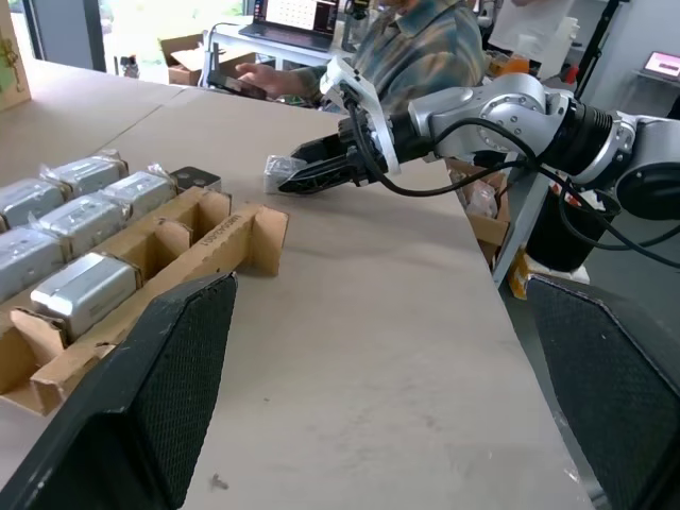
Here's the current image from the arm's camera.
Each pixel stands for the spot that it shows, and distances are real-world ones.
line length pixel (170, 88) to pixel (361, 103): 374mm.
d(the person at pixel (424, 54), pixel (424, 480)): 826mm.
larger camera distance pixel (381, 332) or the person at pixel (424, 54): The person at pixel (424, 54).
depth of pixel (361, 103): 343mm.
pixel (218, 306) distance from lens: 90mm.
